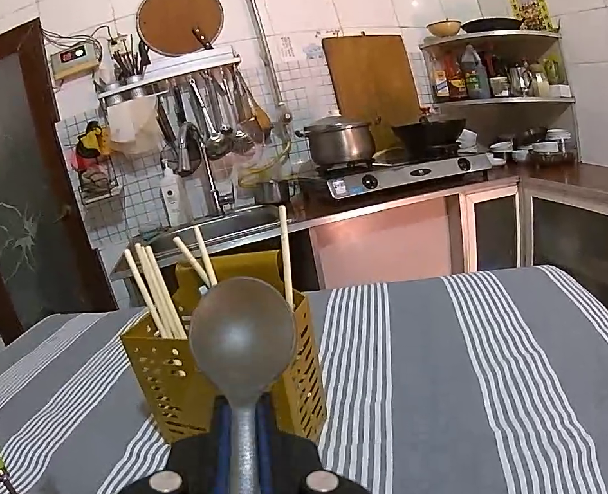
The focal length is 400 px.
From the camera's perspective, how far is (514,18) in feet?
5.01

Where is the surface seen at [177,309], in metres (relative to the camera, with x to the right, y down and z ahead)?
(-0.125, 0.061, 0.375)

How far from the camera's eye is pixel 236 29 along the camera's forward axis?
156.2cm

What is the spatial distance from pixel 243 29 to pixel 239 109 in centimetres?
39.9

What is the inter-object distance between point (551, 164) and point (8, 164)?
2.45 meters

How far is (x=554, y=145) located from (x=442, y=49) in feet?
2.38

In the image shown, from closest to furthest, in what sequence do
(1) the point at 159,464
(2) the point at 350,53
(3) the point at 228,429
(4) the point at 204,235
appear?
(3) the point at 228,429
(1) the point at 159,464
(4) the point at 204,235
(2) the point at 350,53

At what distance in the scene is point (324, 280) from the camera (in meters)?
1.30

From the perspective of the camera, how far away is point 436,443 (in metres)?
0.29

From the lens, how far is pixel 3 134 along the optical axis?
53.14 inches

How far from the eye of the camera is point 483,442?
0.28m

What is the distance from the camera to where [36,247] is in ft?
4.95

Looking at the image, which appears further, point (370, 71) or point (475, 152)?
point (370, 71)

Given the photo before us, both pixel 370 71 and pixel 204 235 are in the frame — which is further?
pixel 370 71

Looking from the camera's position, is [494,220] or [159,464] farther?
[494,220]

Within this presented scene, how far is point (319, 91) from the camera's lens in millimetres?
1726

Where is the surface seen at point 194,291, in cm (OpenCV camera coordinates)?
(-10.3, 4.1, 36.3)

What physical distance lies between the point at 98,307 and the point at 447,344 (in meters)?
1.65

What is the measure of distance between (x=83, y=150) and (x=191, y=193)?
0.50m

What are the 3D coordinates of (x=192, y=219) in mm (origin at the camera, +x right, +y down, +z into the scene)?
(-476, -126, 1655)

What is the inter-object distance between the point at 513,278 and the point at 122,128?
1379 millimetres

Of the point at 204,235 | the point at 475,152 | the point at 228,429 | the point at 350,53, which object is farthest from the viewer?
the point at 350,53

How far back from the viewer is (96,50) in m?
1.37
